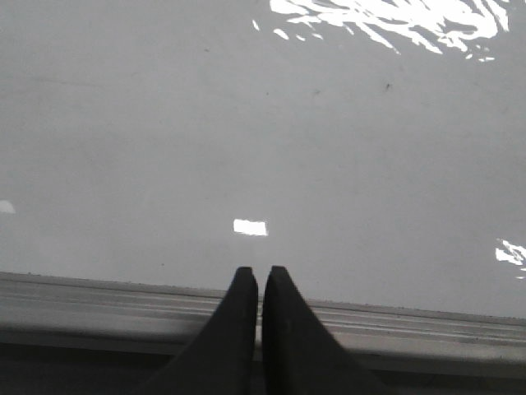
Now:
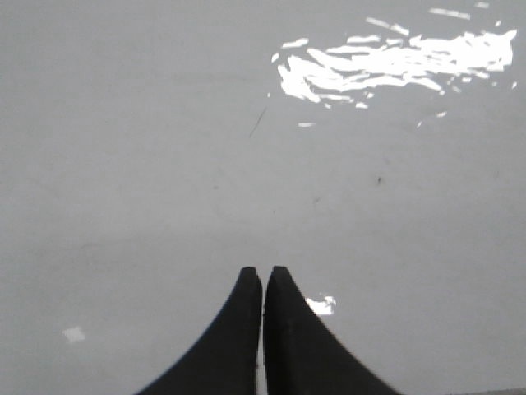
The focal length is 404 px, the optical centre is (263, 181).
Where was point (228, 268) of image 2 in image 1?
[204, 143]
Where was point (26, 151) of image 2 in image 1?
out of view
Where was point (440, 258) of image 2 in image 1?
[425, 181]
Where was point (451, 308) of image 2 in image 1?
[422, 231]
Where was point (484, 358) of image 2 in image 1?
[440, 283]
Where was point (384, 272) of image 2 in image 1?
[367, 183]
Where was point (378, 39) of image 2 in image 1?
out of view
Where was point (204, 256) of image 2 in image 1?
[180, 124]
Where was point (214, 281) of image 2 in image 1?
[186, 153]
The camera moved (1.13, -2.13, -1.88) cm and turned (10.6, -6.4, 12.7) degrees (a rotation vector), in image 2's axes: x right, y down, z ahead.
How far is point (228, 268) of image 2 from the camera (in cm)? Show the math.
Same point in image 1: (204, 143)
Lens distortion: small
Without the rotation = (204, 143) rotated by (-10.6, 6.4, -12.7) degrees = (251, 226)
Shift in y = 226 − 268 = -42 px
Pixels from centre = 226 − 181 = 45 px
Depth = (focal length × move down − pixels from centre × move ahead) / shift = (404 × (-2.13) − 45 × (-1.88)) / (-42) = (-860.52 − (-84.6)) / (-42) = -775.92 / (-42) = 18.5 cm
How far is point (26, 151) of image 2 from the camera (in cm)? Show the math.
Same point in image 1: out of view, so can't triangulate
Depth ≈ 19.9 cm
